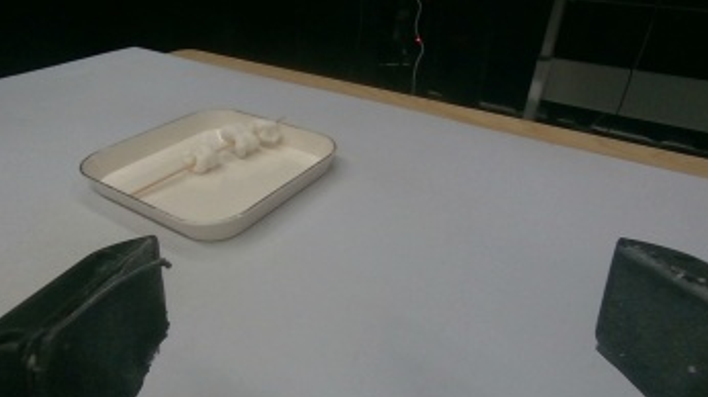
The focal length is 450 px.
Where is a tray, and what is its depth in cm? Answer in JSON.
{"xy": [209, 224], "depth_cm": 26.2}
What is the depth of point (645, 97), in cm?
146.5
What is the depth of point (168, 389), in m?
0.191
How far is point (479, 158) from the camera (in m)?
0.374
